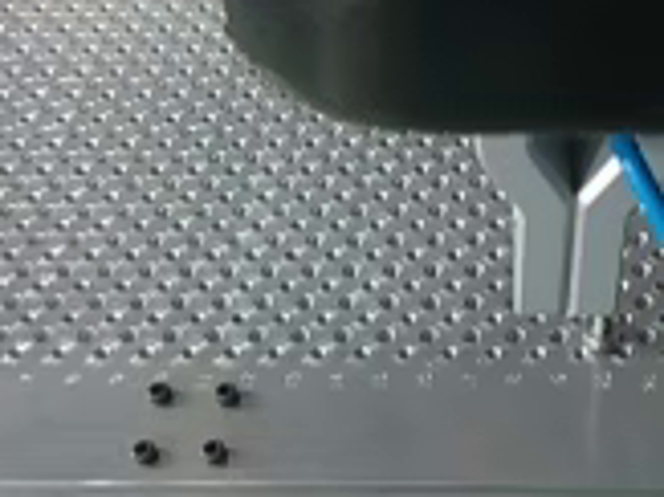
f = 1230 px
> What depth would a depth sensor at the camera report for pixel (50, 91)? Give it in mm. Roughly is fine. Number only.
720
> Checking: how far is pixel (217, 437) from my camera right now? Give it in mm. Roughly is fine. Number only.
546
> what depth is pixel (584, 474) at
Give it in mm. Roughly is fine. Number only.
508
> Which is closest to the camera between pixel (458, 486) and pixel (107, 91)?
pixel (458, 486)
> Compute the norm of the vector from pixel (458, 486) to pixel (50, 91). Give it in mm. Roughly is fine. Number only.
349
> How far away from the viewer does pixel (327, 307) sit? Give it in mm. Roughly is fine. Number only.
588
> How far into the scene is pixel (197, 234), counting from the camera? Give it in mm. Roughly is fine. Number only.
630
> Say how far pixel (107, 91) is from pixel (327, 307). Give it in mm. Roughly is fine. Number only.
211
